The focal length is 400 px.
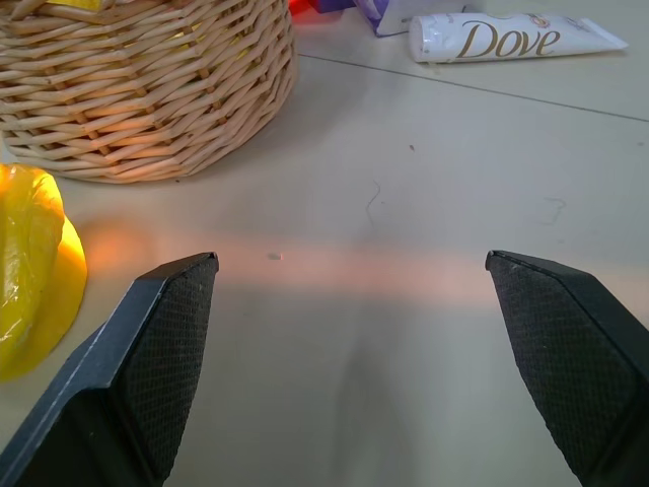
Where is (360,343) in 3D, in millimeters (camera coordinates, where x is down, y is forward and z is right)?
(39, 154, 16)

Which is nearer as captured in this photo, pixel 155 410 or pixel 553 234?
pixel 155 410

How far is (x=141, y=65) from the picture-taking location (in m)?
0.170

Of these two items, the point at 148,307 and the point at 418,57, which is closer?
the point at 148,307

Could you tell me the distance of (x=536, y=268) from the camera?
0.083 m

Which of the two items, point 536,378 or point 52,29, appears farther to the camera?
point 52,29

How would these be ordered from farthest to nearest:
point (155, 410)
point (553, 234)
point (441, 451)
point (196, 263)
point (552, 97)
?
point (552, 97) > point (553, 234) > point (441, 451) > point (196, 263) > point (155, 410)

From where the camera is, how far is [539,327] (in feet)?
0.263

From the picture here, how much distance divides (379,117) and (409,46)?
99mm

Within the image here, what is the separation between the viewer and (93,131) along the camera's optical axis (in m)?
0.187

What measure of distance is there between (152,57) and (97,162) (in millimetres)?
63

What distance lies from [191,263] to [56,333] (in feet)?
0.340

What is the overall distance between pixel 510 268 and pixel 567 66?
0.267 m

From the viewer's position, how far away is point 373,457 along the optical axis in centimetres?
12.8

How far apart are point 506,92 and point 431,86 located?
0.162ft

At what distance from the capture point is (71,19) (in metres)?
0.152

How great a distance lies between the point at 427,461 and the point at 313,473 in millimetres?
36

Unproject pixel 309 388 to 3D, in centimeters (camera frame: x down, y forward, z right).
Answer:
(5.2, 14.3, -0.3)

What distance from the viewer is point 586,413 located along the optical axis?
0.217 feet

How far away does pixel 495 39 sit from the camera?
281mm

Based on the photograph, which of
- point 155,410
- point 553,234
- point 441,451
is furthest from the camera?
point 553,234

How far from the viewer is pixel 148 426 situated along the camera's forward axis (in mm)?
63

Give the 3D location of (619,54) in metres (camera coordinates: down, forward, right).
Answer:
(-0.139, 0.291, 0.221)
